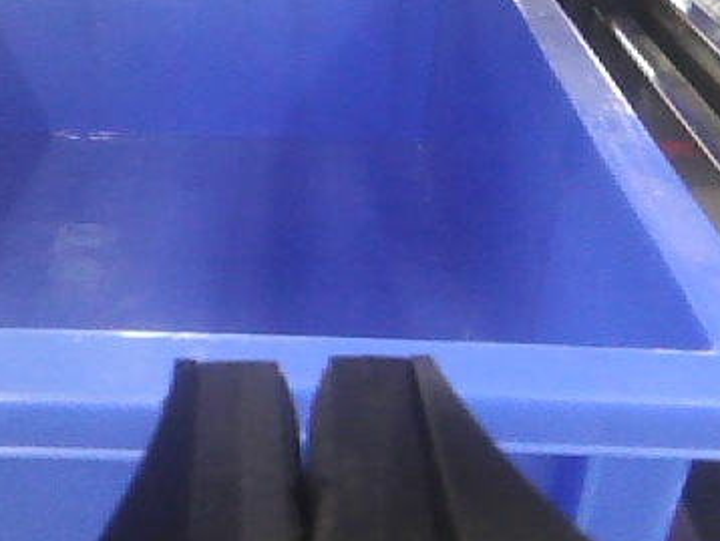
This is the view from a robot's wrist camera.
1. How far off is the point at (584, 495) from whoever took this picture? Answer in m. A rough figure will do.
0.23
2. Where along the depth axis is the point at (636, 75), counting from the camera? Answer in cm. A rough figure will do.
84
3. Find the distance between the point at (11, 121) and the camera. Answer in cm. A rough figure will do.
65
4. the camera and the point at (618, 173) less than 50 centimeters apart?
Yes
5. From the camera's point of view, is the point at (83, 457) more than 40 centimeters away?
No
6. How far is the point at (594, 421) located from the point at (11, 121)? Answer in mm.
537
